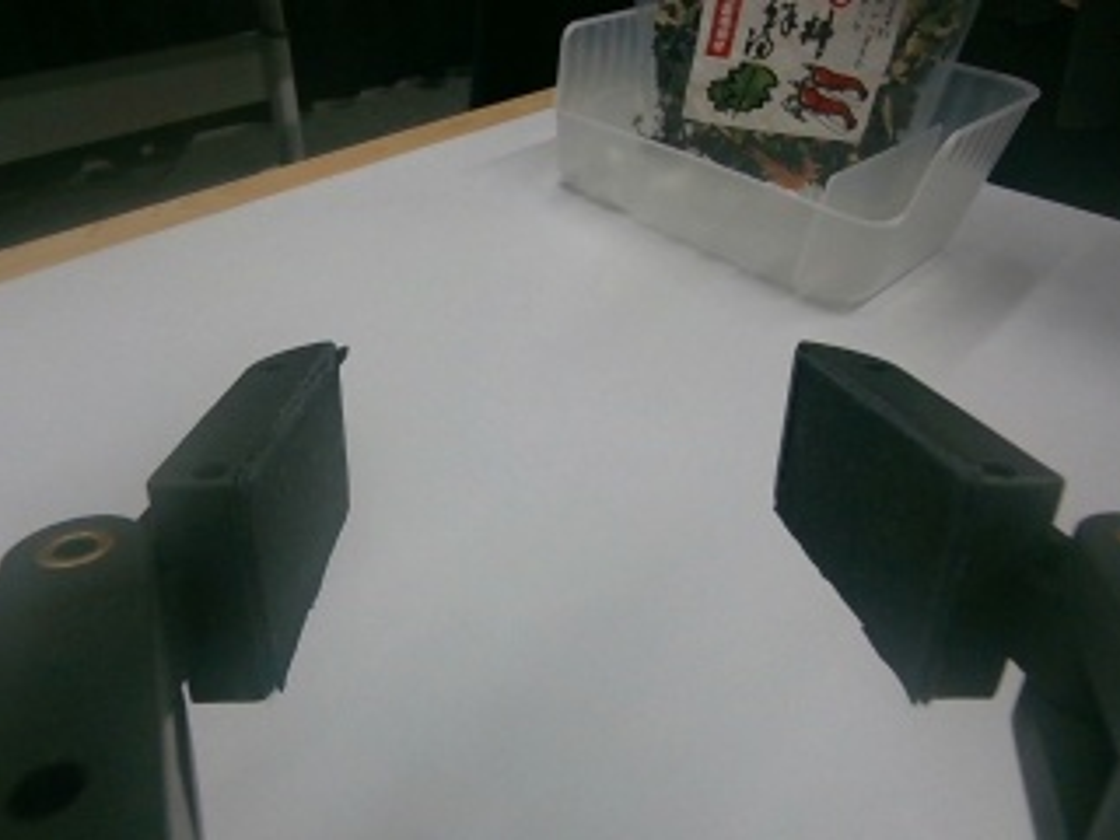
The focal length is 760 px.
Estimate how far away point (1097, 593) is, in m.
0.06
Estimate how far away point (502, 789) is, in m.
0.20
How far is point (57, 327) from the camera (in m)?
0.35
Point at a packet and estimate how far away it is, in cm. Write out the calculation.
Location: (796, 78)
Opposite edges: (659, 96), (929, 96)
Apparent span = 929 − 659 = 270 px
Actual span ≈ 14.1 cm
Distance = focal length × actual span ÷ apparent span = 760 × 14.1 ÷ 270 = 39.7 cm
